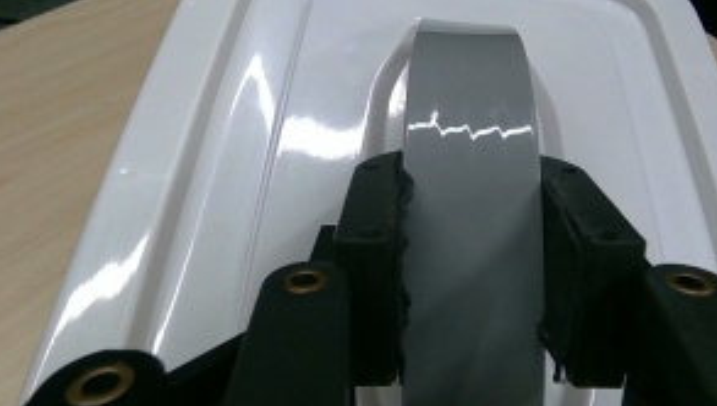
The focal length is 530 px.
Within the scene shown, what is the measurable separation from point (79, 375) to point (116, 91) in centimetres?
31.6

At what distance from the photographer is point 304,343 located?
6.2 cm

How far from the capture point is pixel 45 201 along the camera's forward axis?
0.301m

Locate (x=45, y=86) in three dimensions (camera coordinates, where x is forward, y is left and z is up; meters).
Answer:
(0.344, 0.190, 0.072)

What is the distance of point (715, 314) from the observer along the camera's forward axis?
0.200 feet

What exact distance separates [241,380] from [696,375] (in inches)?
1.89

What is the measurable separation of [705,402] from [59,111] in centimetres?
36.1

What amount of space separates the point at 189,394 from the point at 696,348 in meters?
0.061

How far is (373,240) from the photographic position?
7.9 centimetres

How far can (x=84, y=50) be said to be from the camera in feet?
1.188

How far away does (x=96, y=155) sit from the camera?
31.9 centimetres

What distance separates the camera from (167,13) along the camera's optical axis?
15.10 inches

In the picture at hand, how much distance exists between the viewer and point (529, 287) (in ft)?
0.322

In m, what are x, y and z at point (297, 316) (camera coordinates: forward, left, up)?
(0.067, 0.007, -0.014)

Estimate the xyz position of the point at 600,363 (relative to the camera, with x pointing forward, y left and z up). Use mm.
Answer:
(78, -37, -24)

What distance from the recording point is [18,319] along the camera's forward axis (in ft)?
0.882
